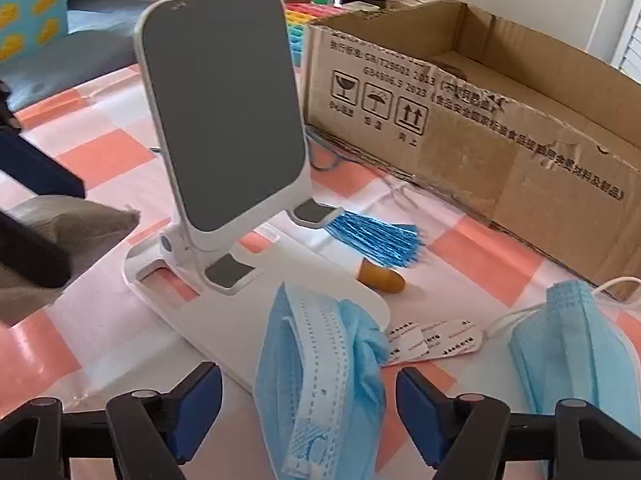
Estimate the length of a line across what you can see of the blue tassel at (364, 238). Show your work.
True size ≈ 4.9 cm
Edge pixels: (327, 230), (418, 250)
Size in pixels = √((418 − 327)² + (250 − 230)²) = 93 px
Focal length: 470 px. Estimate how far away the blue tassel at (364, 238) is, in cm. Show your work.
Depth = focal length × true size / size in pixels = 470 × 4.9 / 93 = 24.8 cm
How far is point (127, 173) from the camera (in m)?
0.269
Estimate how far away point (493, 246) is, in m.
0.251
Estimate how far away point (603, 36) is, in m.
0.745
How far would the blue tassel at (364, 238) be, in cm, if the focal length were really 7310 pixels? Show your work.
Depth = focal length × true size / size in pixels = 7310 × 4.9 / 93 = 385.2 cm
